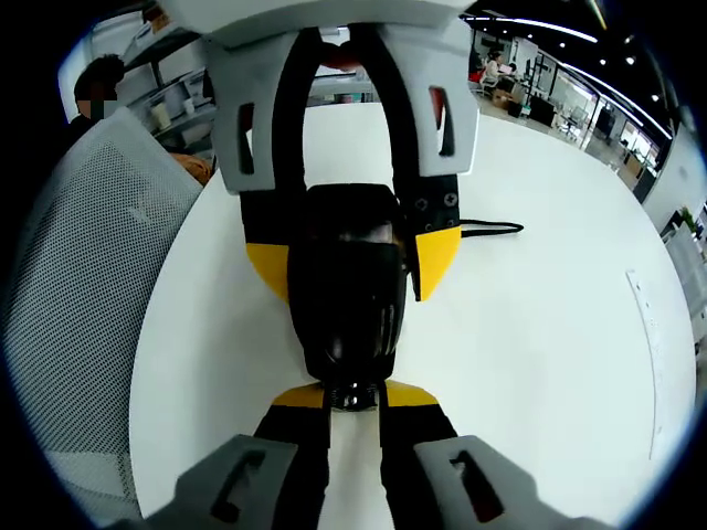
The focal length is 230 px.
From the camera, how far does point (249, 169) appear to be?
7.6 centimetres

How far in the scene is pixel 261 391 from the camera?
120 millimetres

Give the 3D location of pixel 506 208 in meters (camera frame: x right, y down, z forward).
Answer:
(0.156, -0.068, 0.203)

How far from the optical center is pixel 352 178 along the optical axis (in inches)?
9.00

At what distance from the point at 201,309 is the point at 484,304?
0.209m

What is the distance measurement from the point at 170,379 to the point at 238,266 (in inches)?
4.23

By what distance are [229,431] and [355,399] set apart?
8.4cm

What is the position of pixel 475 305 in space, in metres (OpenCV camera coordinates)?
(0.082, 0.022, 0.146)

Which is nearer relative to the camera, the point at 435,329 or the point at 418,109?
the point at 418,109

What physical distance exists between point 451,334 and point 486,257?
75 millimetres

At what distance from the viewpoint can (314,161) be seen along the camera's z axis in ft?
0.827

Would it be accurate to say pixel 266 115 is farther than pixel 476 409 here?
No

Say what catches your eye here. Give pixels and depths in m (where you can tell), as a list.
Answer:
- thin black cable (486, 230)
- case (350, 290): 0.076 m

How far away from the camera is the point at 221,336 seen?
0.139 meters

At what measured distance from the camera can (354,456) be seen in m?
0.099

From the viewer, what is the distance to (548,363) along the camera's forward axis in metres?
0.117

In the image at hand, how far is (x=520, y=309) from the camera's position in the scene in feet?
0.466

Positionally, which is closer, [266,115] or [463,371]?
[266,115]
